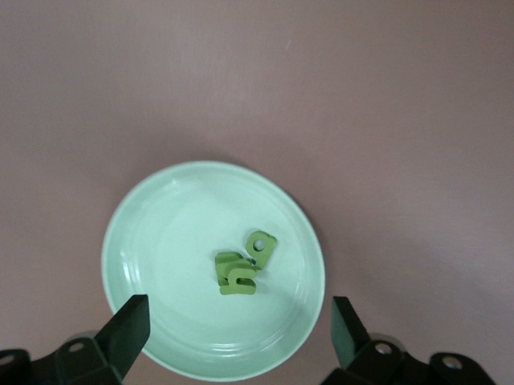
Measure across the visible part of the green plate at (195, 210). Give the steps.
Actual span ~ 20.0 cm
Opposite edges: (145, 179), (283, 360)
Apparent span = sqrt((283 - 145)**2 + (360 - 179)**2) = 228 px
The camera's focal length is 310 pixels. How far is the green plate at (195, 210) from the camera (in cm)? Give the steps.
Depth = focal length * actual span / apparent span = 310 * 20.0 / 228 = 27.2 cm
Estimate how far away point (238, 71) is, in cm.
27.2
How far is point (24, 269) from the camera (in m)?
0.323
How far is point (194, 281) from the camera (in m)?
0.299
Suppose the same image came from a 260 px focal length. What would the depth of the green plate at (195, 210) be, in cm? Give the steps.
Depth = focal length * actual span / apparent span = 260 * 20.0 / 228 = 22.8 cm
